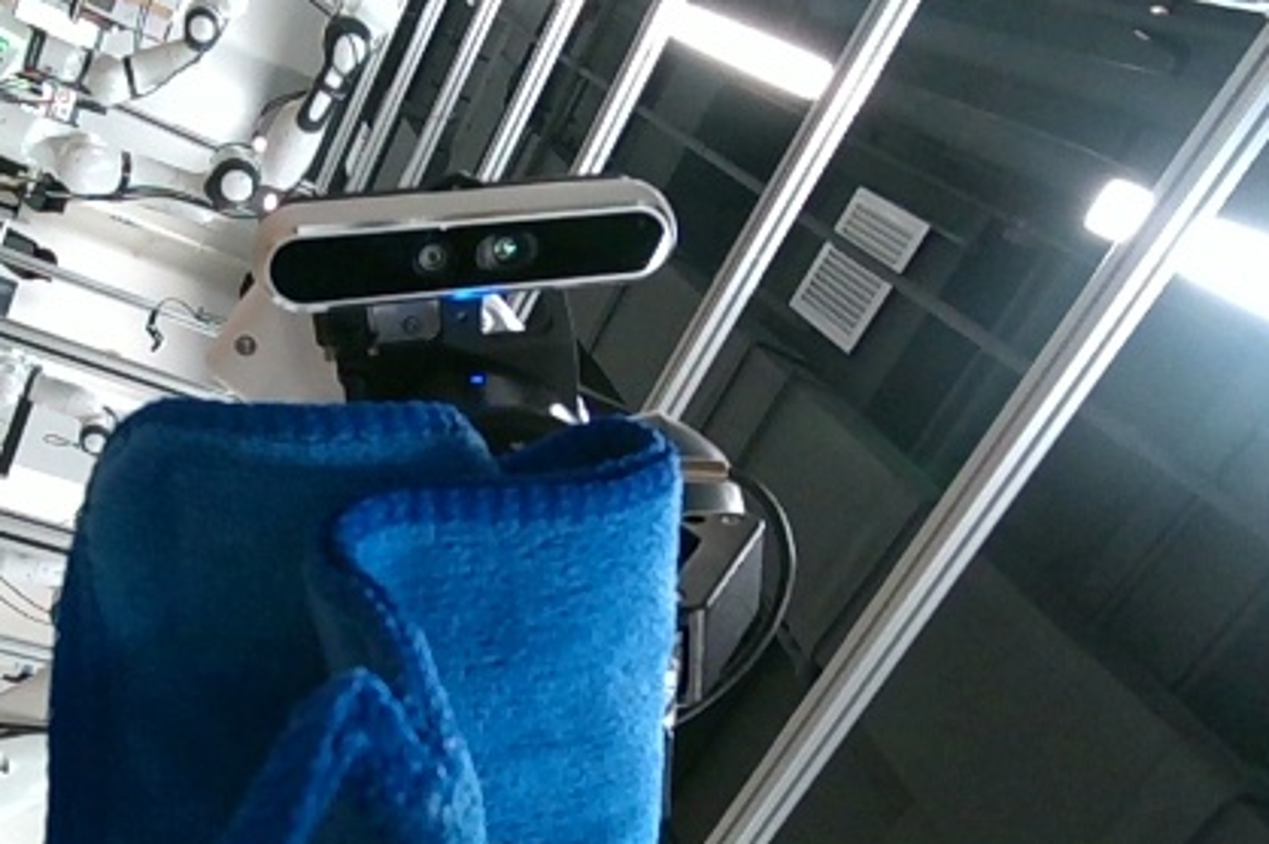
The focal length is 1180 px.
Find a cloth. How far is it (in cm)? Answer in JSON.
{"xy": [368, 645], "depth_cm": 14.5}
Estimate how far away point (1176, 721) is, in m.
2.49
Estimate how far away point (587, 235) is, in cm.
33.0
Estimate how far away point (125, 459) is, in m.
0.16
